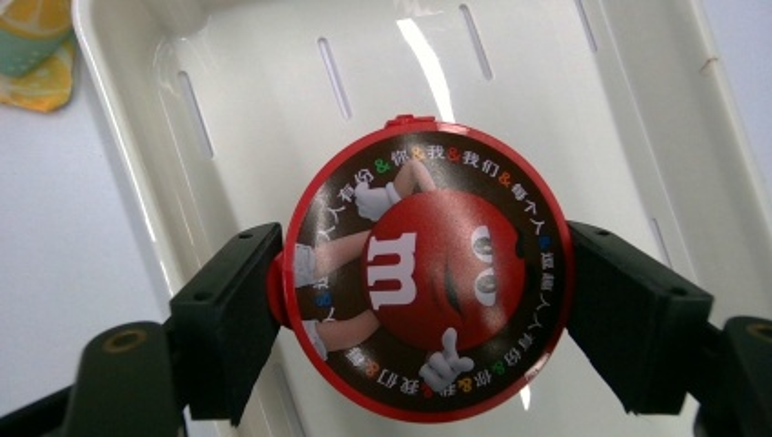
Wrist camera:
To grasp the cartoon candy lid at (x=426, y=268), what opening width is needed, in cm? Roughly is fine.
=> The cartoon candy lid at (x=426, y=268) is approximately 6 cm in width.
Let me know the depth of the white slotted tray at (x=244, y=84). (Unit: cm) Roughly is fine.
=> The white slotted tray at (x=244, y=84) lies at roughly 16 cm from the camera.
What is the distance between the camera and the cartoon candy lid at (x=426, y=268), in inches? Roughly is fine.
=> The z-distance from the camera to the cartoon candy lid at (x=426, y=268) is 3 in.
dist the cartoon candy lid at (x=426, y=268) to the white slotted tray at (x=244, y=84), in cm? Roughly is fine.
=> A straight line from the cartoon candy lid at (x=426, y=268) to the white slotted tray at (x=244, y=84) would be 12 cm long.
